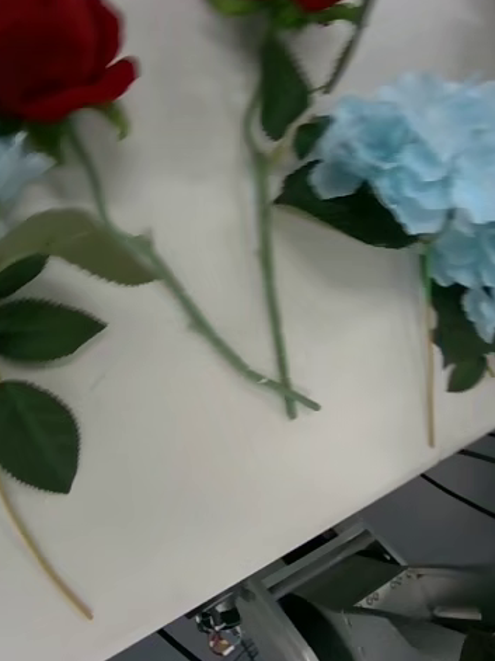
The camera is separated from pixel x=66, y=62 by 0.218 m.
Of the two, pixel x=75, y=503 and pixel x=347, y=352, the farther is pixel x=347, y=352.
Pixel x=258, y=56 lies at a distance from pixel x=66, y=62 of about 0.155 m.
